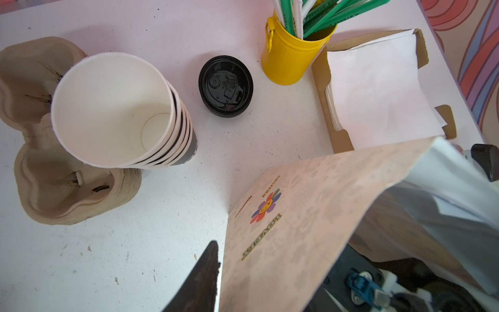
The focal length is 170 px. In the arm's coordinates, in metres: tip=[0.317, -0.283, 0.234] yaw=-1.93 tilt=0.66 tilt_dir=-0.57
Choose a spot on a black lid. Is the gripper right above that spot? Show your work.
Black lid: pixel (226, 81)
Going straight down, the gripper lands at: (231, 207)
Gap right in the picture ~ -0.012 m
Gap up in the picture ~ 0.204 m
Picture right, in the arm's axes = (cos(yaw), sin(yaw)) = (cos(-1.93), sin(-1.93)) = (-0.352, -0.936)
Picture up, in the arm's axes = (-sin(yaw), cos(yaw)) = (0.936, -0.352)
Move = gap right * picture right + gap up * picture up = -0.012 * (-0.352, -0.936) + 0.204 * (0.936, -0.352) = (0.195, -0.061) m
Goal = tip + move = (0.317, -0.283) + (0.195, -0.061) = (0.512, -0.344) m
Distance to move = sqrt(0.195**2 + (-0.061)**2) = 0.204 m
Lined up (within 0.02 m)? 0.204 >= 0.02, so no
